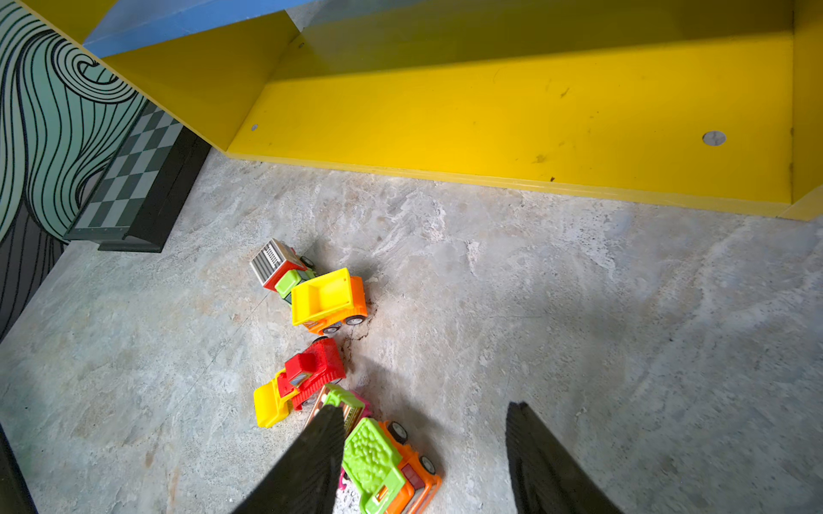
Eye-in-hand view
teleop check: sideways distance from claw to the vehicle at 330,298? No need to be exact. Reply in plain English.
Lining my fingers up with the vehicle at 330,298 takes a sideways move of 6 centimeters to the left.
Ignoring left-right and up-down, how far ahead of the fingers along the tool axis is the vehicle at 330,298? No need to be exact. Reply in plain English.
Counting only the direction the gripper points, the vehicle at 330,298 is ahead of the jaw tips by 10 centimeters.
